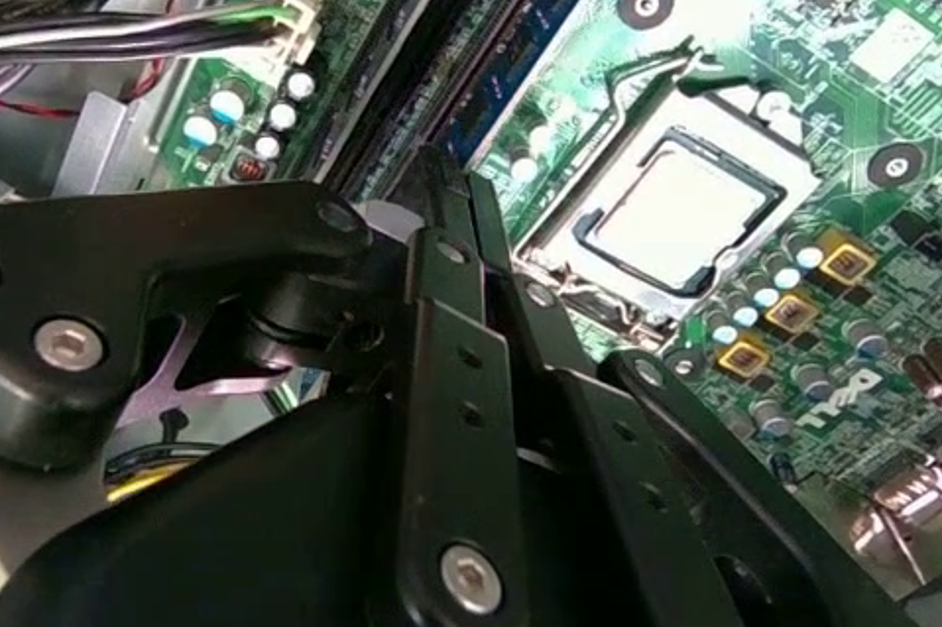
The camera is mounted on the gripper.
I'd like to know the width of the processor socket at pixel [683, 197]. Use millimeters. 58 mm.
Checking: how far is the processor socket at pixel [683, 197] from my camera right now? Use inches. 7.4 in.
